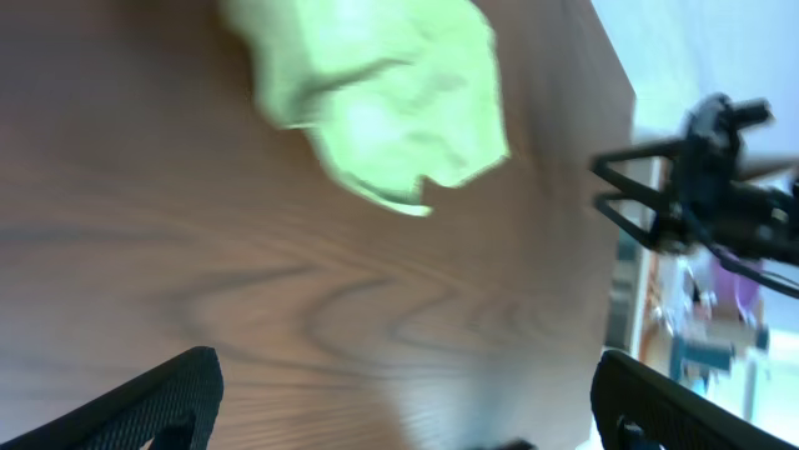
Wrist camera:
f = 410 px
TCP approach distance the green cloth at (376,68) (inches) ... 11.2
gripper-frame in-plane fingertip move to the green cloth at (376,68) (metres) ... 0.022 left, 0.042 up
